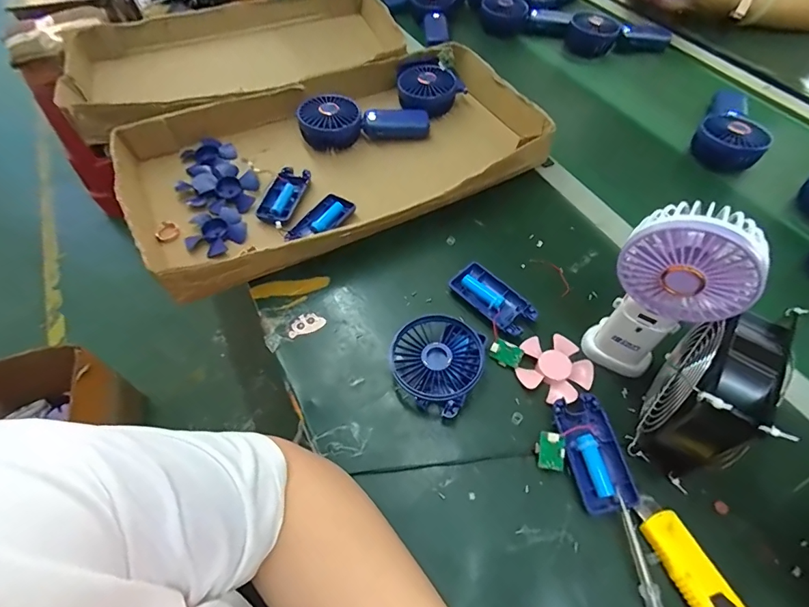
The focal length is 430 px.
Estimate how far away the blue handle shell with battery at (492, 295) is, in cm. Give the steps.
Edges: (454, 276), (523, 332)
True size ≈ 9.6 cm
Size in pixels = √((523 - 454)² + (332 - 276)²) = 89 px
Distance = focal length · true size / size in pixels = 430 · 9.6 / 89 = 46.4 cm
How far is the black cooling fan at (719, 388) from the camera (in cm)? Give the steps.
Edges: (630, 453), (808, 311)
True size ≈ 18.4 cm
Size in pixels = √((808 - 630)² + (453 - 311)²) = 228 px
Distance = focal length · true size / size in pixels = 430 · 18.4 / 228 = 34.7 cm
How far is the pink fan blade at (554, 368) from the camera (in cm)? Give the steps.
Edges: (515, 369), (594, 368)
True size ≈ 7.8 cm
Size in pixels = √((594 - 515)² + (369 - 368)²) = 79 px
Distance = focal length · true size / size in pixels = 430 · 7.8 / 79 = 42.5 cm
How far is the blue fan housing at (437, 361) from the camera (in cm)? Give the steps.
Edges: (468, 325), (418, 407)
True size ≈ 9.3 cm
Size in pixels = √((468 - 418)² + (407 - 325)²) = 96 px
Distance = focal length · true size / size in pixels = 430 · 9.3 / 96 = 41.7 cm
